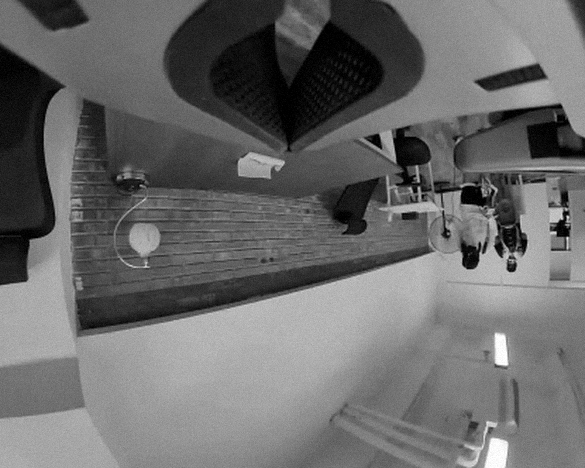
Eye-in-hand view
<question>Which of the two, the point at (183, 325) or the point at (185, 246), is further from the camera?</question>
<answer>point at (185, 246)</answer>
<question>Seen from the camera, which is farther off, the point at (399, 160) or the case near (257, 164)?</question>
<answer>point at (399, 160)</answer>
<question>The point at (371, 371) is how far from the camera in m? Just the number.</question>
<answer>2.11</answer>
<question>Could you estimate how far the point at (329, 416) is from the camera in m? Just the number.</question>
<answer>1.57</answer>
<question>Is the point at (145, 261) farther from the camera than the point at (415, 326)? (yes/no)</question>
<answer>no</answer>
